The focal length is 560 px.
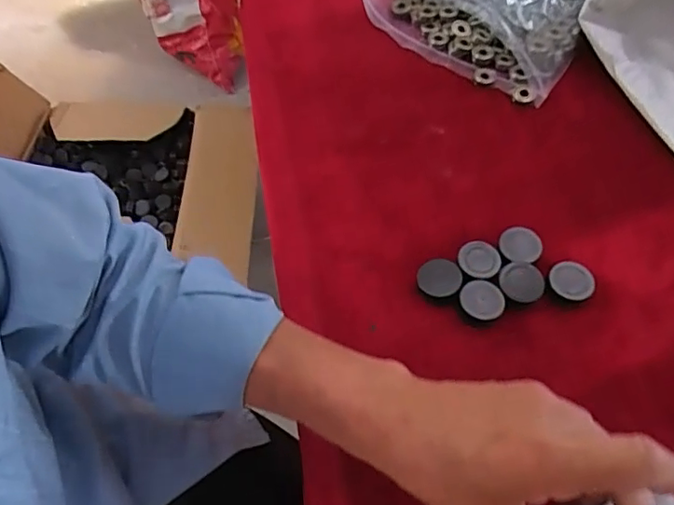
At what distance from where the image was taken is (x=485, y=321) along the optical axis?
41.1 cm

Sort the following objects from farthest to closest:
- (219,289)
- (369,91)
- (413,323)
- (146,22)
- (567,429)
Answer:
1. (146,22)
2. (369,91)
3. (413,323)
4. (219,289)
5. (567,429)

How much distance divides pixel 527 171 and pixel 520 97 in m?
0.093

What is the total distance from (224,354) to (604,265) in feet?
0.978

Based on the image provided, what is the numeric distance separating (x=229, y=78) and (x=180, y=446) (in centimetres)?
138.4

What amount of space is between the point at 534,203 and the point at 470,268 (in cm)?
9.4

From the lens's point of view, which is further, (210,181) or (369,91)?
(210,181)

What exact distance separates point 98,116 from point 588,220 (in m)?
1.259

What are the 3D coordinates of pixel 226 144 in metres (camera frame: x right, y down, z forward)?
(-0.253, -0.247, 1.287)

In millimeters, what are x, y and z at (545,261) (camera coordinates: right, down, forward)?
(160, 7, 433)

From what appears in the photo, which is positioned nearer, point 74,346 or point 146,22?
point 74,346

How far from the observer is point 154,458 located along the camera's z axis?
45.3 cm

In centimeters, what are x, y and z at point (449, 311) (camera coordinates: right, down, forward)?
(8.4, 4.4, 41.8)

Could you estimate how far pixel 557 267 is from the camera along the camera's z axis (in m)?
0.428

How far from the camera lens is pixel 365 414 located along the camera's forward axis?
28.9 cm

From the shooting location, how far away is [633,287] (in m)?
0.429

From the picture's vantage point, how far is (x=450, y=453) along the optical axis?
265mm

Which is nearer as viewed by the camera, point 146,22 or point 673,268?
point 673,268

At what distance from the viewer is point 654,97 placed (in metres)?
0.512

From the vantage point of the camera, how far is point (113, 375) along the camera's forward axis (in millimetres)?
358

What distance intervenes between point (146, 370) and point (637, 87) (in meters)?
0.484

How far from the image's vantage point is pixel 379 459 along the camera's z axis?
0.939 feet

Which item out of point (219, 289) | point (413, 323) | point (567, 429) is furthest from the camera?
point (413, 323)
